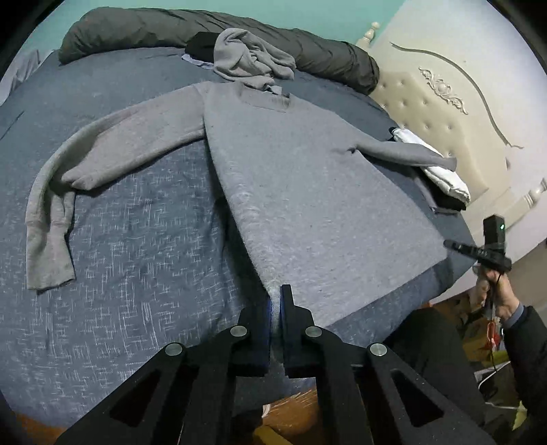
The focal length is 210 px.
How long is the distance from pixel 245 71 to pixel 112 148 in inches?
21.22

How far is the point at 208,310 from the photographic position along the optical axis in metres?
0.21

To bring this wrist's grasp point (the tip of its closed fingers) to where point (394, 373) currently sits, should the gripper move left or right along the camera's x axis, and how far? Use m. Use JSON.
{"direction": "right", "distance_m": 0.044}

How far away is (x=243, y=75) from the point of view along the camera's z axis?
1.814ft

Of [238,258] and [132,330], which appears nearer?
[132,330]

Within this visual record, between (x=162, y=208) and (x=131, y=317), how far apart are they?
150 mm

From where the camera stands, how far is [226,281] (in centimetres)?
23.8

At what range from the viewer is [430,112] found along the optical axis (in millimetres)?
695

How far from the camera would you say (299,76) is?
2.579ft

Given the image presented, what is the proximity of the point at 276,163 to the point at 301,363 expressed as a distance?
0.35 m

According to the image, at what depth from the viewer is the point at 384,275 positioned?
25.1cm

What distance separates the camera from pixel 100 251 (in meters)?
0.19

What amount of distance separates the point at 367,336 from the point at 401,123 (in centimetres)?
109.2

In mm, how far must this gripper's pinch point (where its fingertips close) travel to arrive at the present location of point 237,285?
120

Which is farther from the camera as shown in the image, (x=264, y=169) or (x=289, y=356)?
(x=264, y=169)

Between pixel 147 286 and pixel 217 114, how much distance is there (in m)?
0.35

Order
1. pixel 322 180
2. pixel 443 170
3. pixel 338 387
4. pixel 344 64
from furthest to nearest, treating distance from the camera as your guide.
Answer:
pixel 344 64 > pixel 443 170 > pixel 322 180 > pixel 338 387

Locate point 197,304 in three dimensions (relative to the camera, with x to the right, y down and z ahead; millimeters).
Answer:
(-84, 77, 212)

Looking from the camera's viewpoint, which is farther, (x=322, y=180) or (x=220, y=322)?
(x=322, y=180)

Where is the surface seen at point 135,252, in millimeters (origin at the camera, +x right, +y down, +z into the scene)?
(-164, 21, 212)

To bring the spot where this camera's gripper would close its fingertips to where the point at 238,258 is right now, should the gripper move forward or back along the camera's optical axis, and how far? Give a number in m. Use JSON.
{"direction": "forward", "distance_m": 0.127}

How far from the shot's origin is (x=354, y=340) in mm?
259

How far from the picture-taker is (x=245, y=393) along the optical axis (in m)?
0.18

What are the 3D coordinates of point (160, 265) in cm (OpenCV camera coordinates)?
(-13.1, 3.6, 21.8)

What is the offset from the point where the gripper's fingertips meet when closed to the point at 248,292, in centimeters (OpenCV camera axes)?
(-3.0, 3.3, 10.9)

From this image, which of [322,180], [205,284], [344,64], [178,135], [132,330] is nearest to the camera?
[132,330]

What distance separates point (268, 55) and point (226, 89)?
38.4cm
